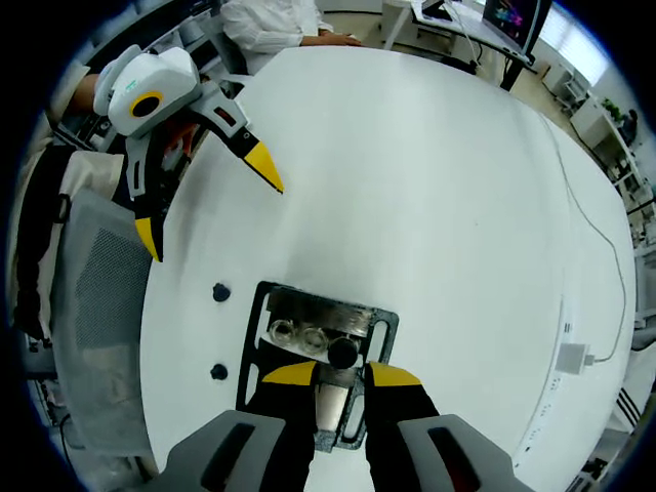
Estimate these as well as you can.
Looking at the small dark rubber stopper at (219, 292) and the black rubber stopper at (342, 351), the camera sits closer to the black rubber stopper.
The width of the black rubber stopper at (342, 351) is 2cm.
